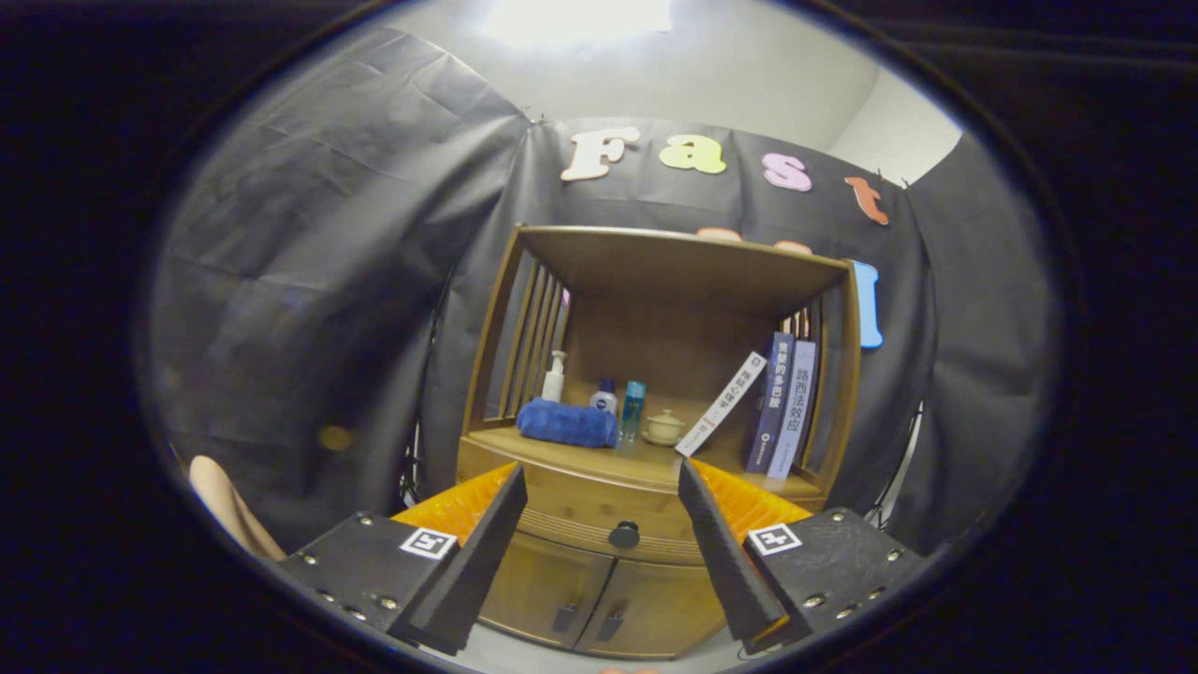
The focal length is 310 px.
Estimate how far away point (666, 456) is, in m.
0.505
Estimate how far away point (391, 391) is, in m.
0.648
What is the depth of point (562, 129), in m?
1.070
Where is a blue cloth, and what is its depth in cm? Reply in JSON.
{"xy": [555, 422], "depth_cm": 47.3}
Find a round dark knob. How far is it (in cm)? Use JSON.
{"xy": [625, 536], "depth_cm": 28.6}
